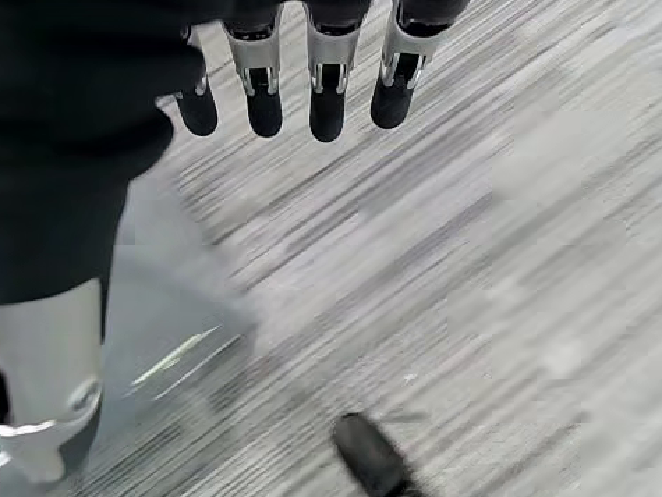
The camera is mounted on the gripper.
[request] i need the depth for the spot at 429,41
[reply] 12.2cm.
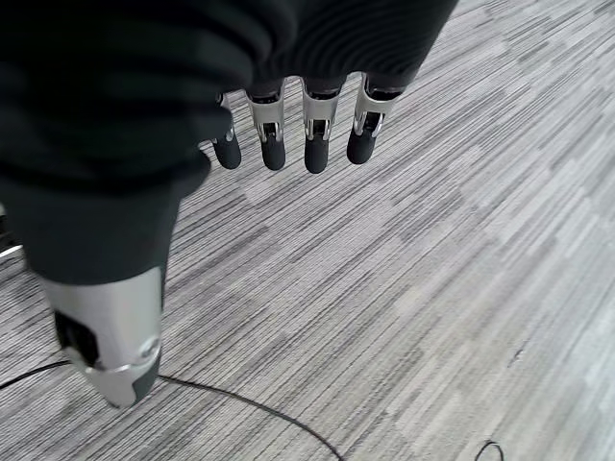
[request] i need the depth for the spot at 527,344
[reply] 76.1cm.
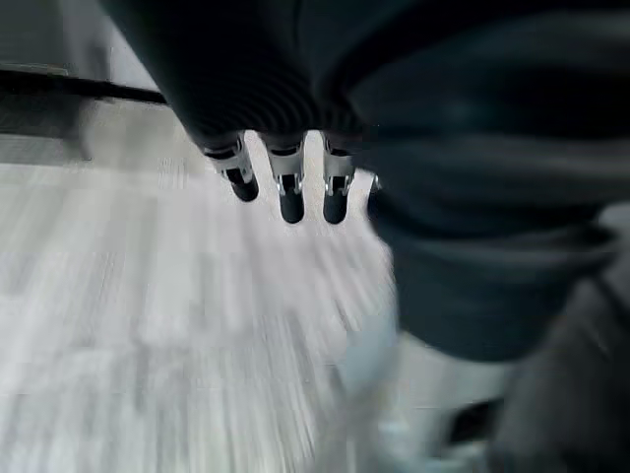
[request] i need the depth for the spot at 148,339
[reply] 51.9cm.
